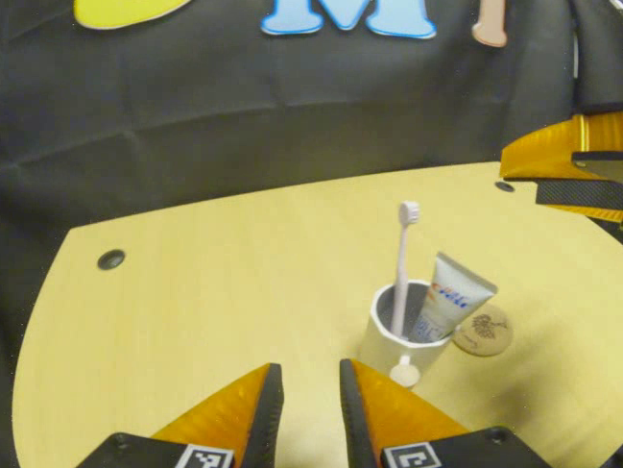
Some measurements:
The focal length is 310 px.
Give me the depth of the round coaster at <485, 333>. Approximately 33.7 cm
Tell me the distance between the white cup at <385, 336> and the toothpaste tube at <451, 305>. Approximately 7.0 cm
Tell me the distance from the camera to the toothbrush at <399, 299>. Approximately 28.1 cm
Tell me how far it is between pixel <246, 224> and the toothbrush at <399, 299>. Approximately 37.3 cm
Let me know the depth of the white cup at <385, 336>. Approximately 24.3 cm
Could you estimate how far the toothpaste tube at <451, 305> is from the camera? Approximately 20.1 cm
